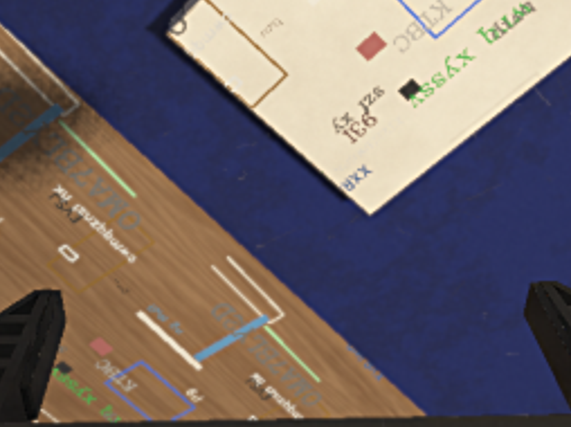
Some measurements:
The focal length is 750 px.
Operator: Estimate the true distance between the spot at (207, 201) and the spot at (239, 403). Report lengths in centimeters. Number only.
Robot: 17.1
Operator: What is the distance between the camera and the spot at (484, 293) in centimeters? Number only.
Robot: 48.7
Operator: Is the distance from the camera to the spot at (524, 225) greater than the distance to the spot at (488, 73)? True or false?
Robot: true
